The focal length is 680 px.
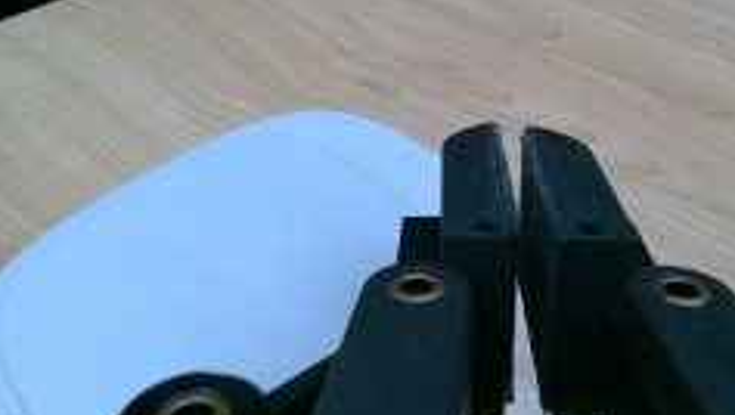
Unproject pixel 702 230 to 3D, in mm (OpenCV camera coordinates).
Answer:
(140, 10, 268)

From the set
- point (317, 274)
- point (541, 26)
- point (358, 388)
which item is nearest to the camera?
point (358, 388)

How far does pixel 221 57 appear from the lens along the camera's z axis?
394mm

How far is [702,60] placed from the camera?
350mm

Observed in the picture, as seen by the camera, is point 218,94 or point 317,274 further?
point 218,94

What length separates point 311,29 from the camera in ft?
1.338

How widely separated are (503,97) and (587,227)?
0.278 meters

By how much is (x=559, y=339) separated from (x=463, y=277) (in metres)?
0.014

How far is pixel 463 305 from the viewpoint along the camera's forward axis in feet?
0.224

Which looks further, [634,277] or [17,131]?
[17,131]

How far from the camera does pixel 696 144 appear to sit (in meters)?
0.304

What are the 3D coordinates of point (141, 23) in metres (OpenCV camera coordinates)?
(-0.138, -0.114, 0.429)

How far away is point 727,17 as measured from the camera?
0.378 meters

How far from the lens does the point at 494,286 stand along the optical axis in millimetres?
78

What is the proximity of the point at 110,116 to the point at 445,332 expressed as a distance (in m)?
0.334

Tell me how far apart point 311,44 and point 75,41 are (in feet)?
0.466

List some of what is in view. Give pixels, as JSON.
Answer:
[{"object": "white rounded-square lid", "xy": [218, 255]}]

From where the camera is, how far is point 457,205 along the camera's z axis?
83 millimetres
